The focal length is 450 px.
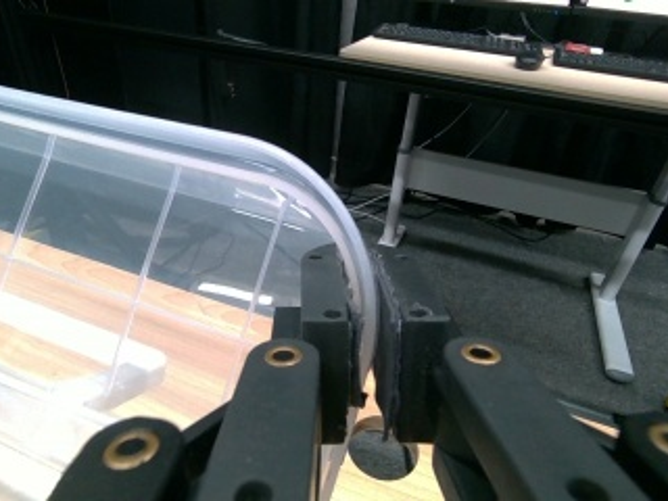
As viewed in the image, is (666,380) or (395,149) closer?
(666,380)

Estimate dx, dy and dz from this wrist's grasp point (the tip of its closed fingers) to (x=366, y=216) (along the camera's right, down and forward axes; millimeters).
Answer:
(127, -151, 1764)

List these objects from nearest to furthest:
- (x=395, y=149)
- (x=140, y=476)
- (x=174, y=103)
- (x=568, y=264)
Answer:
(x=140, y=476) → (x=174, y=103) → (x=568, y=264) → (x=395, y=149)

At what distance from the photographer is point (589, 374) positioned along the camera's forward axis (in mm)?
1278

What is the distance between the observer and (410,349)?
0.082m

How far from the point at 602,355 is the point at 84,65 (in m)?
1.679

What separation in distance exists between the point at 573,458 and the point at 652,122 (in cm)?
97.4

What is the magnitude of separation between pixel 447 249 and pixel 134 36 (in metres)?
1.246

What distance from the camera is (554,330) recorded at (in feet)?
4.652

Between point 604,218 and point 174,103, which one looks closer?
point 174,103

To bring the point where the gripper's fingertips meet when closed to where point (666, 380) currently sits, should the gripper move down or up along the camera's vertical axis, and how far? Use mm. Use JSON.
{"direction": "down", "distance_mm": 354}

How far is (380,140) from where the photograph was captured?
1.940 metres

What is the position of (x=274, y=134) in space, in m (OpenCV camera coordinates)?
(-0.253, -0.491, 1.910)

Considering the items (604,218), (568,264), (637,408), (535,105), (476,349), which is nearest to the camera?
(476,349)

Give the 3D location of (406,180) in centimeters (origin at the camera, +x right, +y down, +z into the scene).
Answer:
(25.2, -24.6, 160.4)

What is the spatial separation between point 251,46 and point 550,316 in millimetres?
1197

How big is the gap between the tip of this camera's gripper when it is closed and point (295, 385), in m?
0.049

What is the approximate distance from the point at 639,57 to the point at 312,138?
1.230 metres

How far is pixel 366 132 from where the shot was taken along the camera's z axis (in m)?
1.935

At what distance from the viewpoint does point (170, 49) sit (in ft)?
3.332

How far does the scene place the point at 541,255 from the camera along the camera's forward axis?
1.756 m

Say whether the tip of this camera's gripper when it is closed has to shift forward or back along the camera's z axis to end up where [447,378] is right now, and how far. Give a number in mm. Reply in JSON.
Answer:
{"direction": "back", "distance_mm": 39}

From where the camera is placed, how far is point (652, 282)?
5.482 ft

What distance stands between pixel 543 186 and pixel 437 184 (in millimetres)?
338

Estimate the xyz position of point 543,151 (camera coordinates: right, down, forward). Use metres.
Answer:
(0.769, -0.365, 1.686)

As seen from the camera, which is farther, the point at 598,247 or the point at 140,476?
the point at 598,247

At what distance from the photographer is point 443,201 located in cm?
201.3
